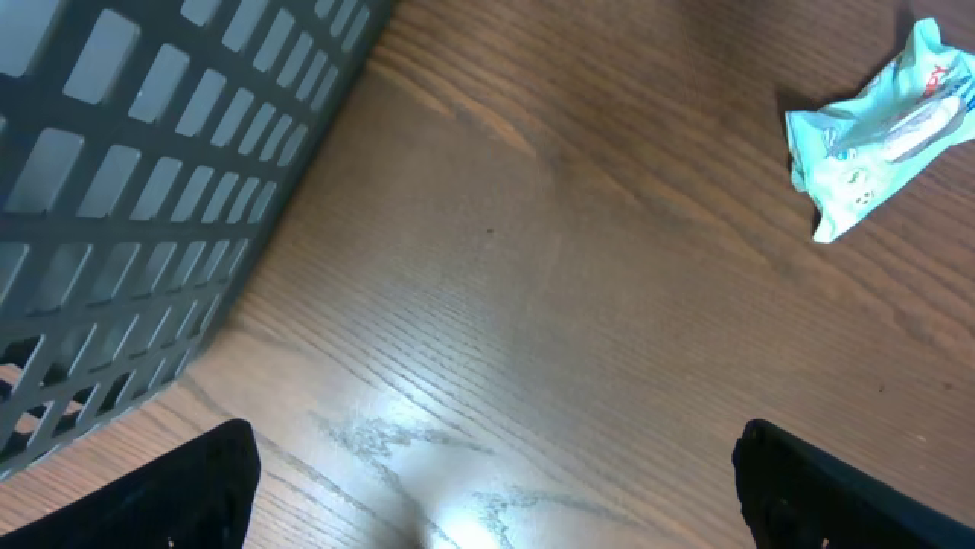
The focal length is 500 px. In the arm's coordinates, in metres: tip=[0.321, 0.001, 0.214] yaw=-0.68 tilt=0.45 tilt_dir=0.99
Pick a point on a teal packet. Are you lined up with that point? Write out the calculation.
Teal packet: pixel (864, 144)
Going straight down, the gripper lands at: (505, 326)
Error right in the image ≈ 0.195 m
Error up in the image ≈ 0.107 m
Image right, in the arm's axes = (cos(yaw), sin(yaw)) = (cos(-0.68), sin(-0.68)) = (0.778, -0.629)
Image up, in the arm's axes = (-sin(yaw), cos(yaw)) = (0.629, 0.778)
Move = error right × image right + error up × image up = 0.195 × (0.778, -0.629) + 0.107 × (0.629, 0.778) = (0.219, -0.039) m
New position = tip + move = (0.321, 0.001) + (0.219, -0.039) = (0.540, -0.038) m
Distance to move = √(0.219² + (-0.039)²) = 0.222 m
Lined up (within 0.02 m)? 0.222 ≥ 0.02, so no
